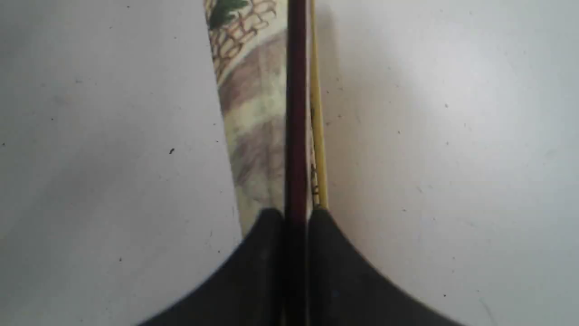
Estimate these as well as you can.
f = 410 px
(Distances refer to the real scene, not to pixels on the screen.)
I want to know how far the spot at pixel <142, 140> is from the spot at pixel <550, 146>. No need to be exact.
About 24 centimetres, straight-line.

Tell me the distance from the viewpoint to the spot at pixel <170, 22>. No need to be exact.
It's 32 centimetres away.

Is it the spot at pixel <142, 140> or the spot at pixel <550, 146> that's closer to the camera?
The spot at pixel <550, 146> is closer.

So how far is the spot at pixel <170, 22> from the spot at pixel <152, 24>? No need to be exact.
It's about 2 centimetres.

From the camera, how far is the spot at pixel <152, 24>? No need to be exact.
About 33 centimetres from the camera.

Give me the range from the camera to the spot at pixel <48, 146>. No need to be exact.
Its depth is about 34 centimetres.

need distance the spot at pixel <72, 176> to the spot at pixel <51, 291>
No need to be exact.
8 centimetres or so.

Find the depth of the spot at pixel <72, 176>. No need to be exact.
Looks like 32 centimetres.

